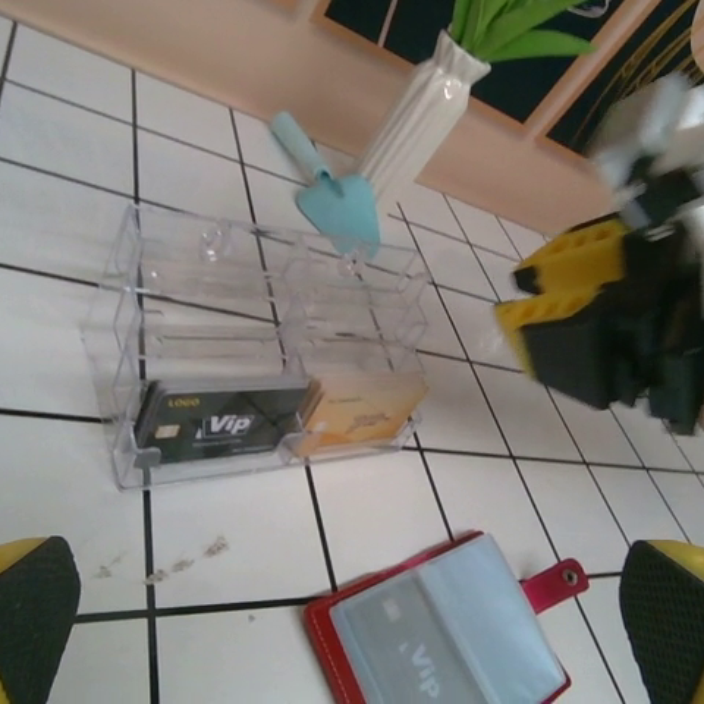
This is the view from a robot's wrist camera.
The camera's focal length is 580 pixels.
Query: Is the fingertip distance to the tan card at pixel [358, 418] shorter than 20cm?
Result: No.
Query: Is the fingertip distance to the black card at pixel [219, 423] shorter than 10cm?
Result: No.
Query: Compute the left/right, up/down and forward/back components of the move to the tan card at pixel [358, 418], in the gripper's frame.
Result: Right by 0.8cm; down by 12.3cm; forward by 23.7cm.
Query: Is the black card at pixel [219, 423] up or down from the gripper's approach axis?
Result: Down.
